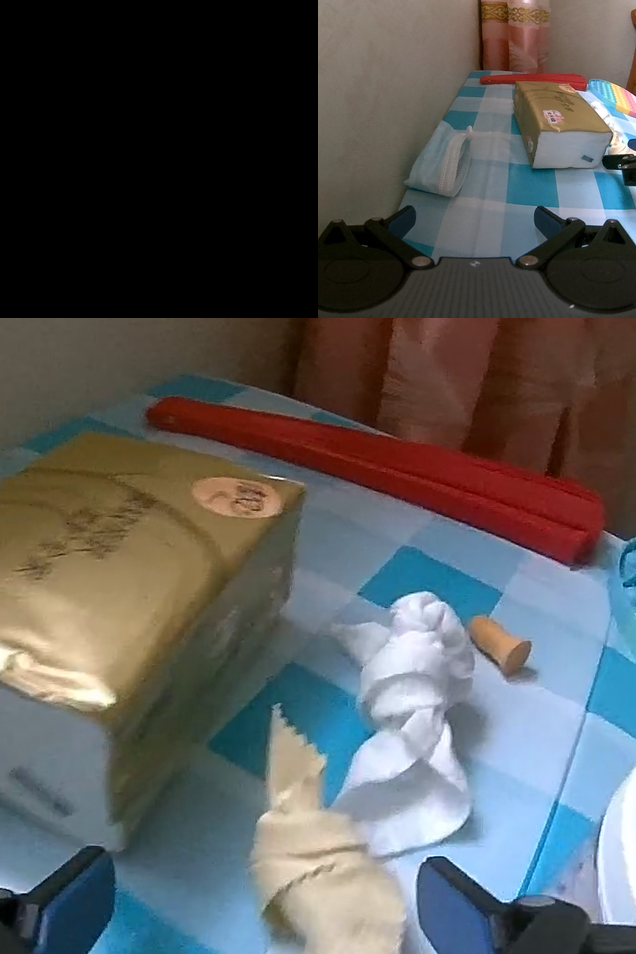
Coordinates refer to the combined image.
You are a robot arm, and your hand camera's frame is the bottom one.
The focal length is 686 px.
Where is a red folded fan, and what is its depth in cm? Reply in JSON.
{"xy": [383, 470], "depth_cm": 35.4}
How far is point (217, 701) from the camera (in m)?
0.219
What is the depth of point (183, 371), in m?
0.454
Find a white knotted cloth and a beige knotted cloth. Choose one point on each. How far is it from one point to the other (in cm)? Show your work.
White knotted cloth: pixel (409, 719), depth ≈ 20.7 cm
Beige knotted cloth: pixel (327, 885), depth ≈ 16.4 cm
Difference across the image ≈ 4.9 cm
Depth difference = 20.7 − 16.4 = 4.3 cm
Straight-line distance = √(difference across the image² + depth difference²) = √(4.9² + 4.3²) = 6.5 cm
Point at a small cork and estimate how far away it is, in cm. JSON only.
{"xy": [502, 647], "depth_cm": 26.4}
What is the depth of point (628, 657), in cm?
29.2
